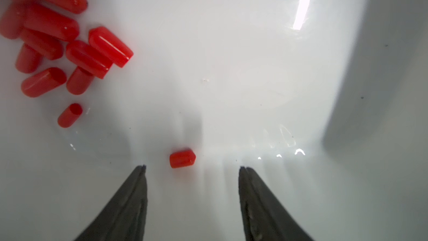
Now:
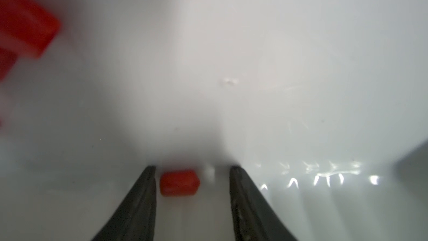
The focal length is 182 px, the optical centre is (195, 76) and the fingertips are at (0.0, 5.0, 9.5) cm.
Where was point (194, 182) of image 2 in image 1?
[192, 155]
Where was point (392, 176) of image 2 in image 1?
[322, 150]
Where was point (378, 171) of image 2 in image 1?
[309, 146]
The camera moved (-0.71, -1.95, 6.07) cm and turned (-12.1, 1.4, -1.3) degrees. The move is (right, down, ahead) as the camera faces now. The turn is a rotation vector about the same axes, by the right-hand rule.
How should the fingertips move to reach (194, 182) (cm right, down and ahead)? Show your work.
Same point in image 1: (192, 155)
Lens distortion: small
Corrected for the turn = (192, 155) rotated by (12.1, -1.4, 1.3) degrees = (187, 112)
Disparity in y = 112 − 182 = -70 px
Pixels from centre = 112 − 76 = 36 px
Depth = (focal length × move down − pixels from centre × move ahead) / disparity = (182 × (-1.95) − 36 × 6.07) / (-70) = (-354.9 − 218.52) / (-70) = -573.42 / (-70) = 8.2 cm
Right of the camera ≈ 0.0 cm
Down from the camera ≈ 4.5 cm
Offset = (right, down, depth) − fingertips = (0.0, 4.5, 8.2) − (0.0, 5.0, 9.5) = (0.0, -0.5, -1.3) cm
Between the fingers? maybe
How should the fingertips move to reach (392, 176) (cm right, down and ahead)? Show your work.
Same point in image 1: (322, 150)
Lens distortion: small
Corrected for the turn = (322, 150) rotated by (12.1, -1.4, 1.3) degrees = (307, 110)
Disparity in x = 307 − 392 = -85 px
Pixels from centre = 307 − 195 = 112 px
Depth = (focal length × move right − pixels from centre × move ahead) / disparity = (182 × (-0.71) − 112 × 6.07) / (-85) = (-129.22 − 679.84) / (-85) = -809.06 / (-85) = 9.5 cm
Right of the camera ≈ 10.3 cm
Down from the camera ≈ 4.9 cm
Offset = (right, down, depth) − fingertips = (10.3, 4.9, 9.5) − (0.0, 5.0, 9.5) = (10.3, -0.1, 0.0) cm
Between the fingers? no
